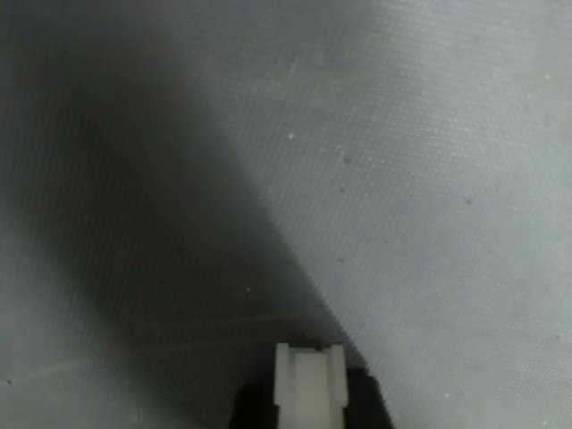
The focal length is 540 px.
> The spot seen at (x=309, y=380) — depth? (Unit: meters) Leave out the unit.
0.090
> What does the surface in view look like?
It is a plain grey surface with a fine woven-looking texture and a few small specks.
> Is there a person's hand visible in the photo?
No, no hand is visible.
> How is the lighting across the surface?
Uneven, with a dark shadow on the left
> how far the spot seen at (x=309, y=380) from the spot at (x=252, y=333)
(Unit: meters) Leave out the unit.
0.014
